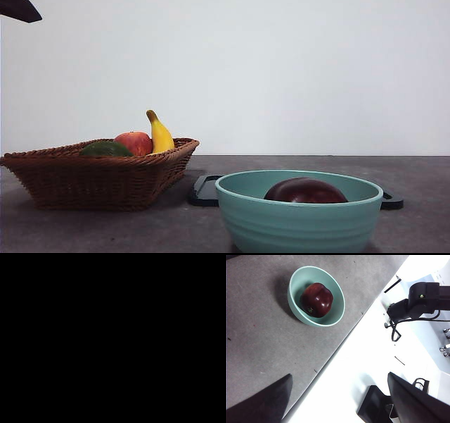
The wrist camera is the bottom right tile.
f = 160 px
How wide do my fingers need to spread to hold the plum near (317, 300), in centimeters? About 6.1 cm.
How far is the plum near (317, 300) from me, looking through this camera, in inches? About 12.0 in.
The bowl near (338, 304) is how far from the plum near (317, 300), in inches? About 2.3 in.
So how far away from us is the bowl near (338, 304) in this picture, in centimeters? About 34.8 cm.
